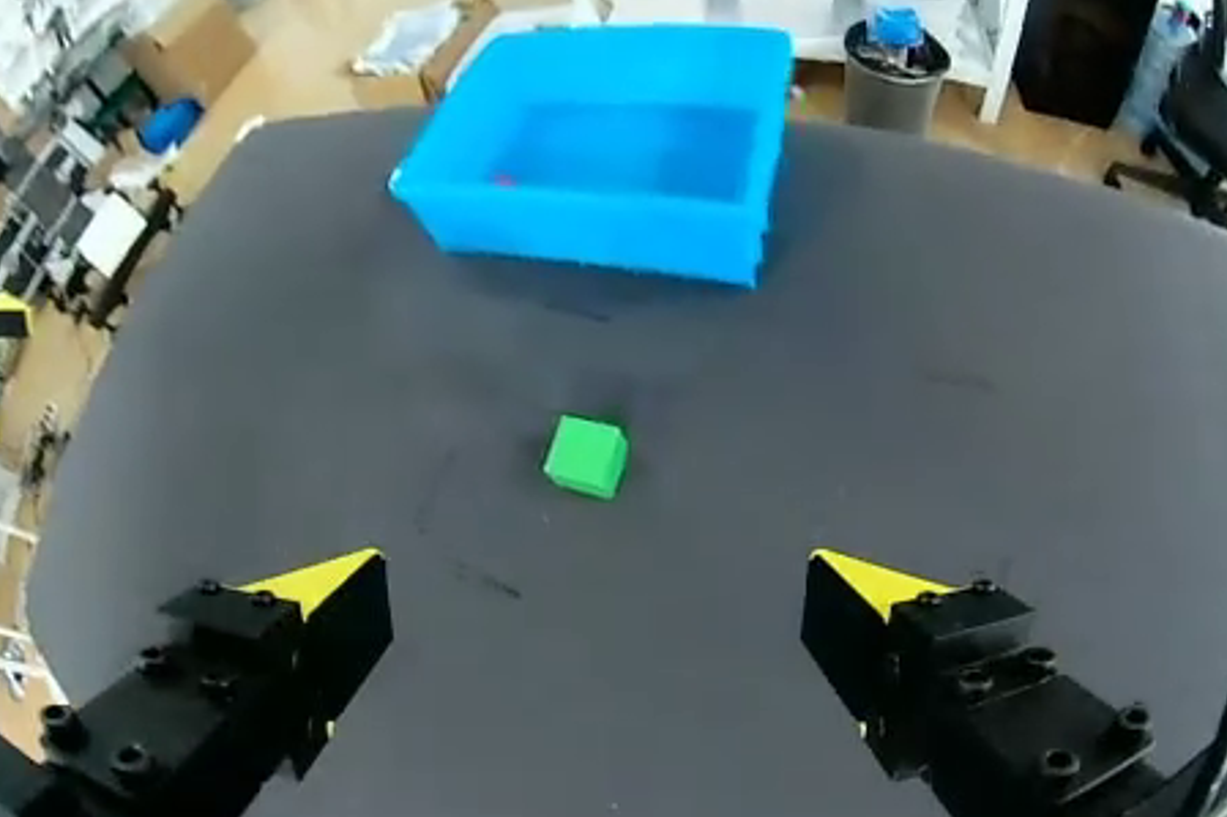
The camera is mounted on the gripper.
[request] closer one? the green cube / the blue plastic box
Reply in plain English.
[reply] the green cube
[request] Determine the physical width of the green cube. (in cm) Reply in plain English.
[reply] It's about 3.6 centimeters across.
